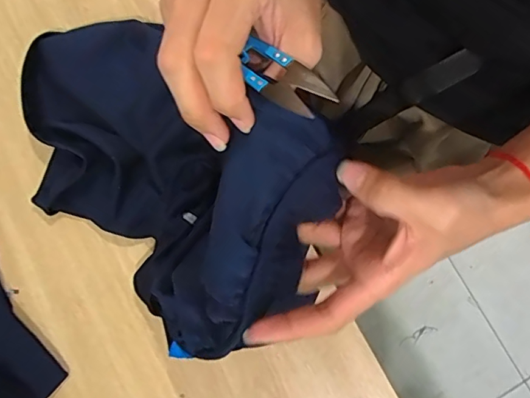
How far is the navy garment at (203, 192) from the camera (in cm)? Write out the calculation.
Edge pixels: (160, 26), (160, 319)
Actual size ≈ 24.9 cm
Apparent size = 319 - 26 = 293 px
Focal length ≈ 470 px
Distance from the camera = focal length × actual size / apparent size = 470 × 24.9 / 293 = 39.9 cm
